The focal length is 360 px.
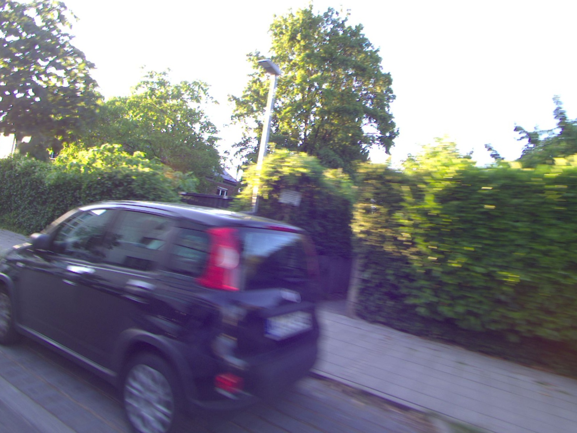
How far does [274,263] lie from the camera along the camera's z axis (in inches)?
113

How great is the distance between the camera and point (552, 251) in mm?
4564

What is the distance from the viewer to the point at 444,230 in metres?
5.27

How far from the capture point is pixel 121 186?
1000cm

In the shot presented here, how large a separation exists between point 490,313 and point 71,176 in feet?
39.6

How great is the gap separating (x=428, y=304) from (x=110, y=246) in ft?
15.5

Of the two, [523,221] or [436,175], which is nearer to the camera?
[523,221]

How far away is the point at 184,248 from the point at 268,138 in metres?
5.54

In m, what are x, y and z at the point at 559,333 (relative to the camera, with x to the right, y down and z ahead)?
(3.61, 1.50, 4.67)

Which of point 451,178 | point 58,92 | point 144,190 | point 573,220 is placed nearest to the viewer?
point 573,220

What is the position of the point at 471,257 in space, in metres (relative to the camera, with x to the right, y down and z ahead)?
(2.61, 0.56, 5.05)

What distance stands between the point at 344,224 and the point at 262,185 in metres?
2.85

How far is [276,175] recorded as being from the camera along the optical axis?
7.20m

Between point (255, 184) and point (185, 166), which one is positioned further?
point (185, 166)

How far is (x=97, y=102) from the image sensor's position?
644 cm

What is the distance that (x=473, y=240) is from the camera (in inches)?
200

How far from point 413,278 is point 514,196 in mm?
1801

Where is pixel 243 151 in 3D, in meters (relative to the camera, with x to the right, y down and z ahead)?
(-2.94, -4.02, 23.19)

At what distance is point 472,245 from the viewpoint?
16.7 feet

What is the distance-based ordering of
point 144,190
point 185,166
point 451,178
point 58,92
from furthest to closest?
point 185,166 → point 144,190 → point 58,92 → point 451,178

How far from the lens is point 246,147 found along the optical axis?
22903 millimetres

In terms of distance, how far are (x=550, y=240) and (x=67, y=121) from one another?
7300 mm

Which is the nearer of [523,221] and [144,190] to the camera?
[523,221]
